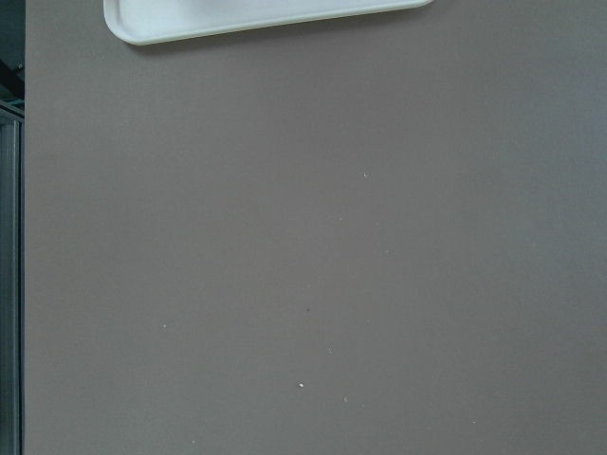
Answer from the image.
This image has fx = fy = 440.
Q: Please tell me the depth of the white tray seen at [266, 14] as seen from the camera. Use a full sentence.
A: The estimated depth of the white tray seen at [266, 14] from the camera is 15.2 inches.
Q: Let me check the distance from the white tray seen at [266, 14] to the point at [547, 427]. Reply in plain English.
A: Straight-line distance, the white tray seen at [266, 14] to the point at [547, 427]: 16.1 inches.
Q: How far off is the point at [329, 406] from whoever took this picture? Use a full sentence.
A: The distance between the lens and the point at [329, 406] is 14.0 inches.
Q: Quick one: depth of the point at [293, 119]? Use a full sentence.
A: The camera depth at the point at [293, 119] is 15.0 inches.
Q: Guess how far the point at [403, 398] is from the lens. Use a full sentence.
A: The distance from the camera to the point at [403, 398] is 13.8 inches.
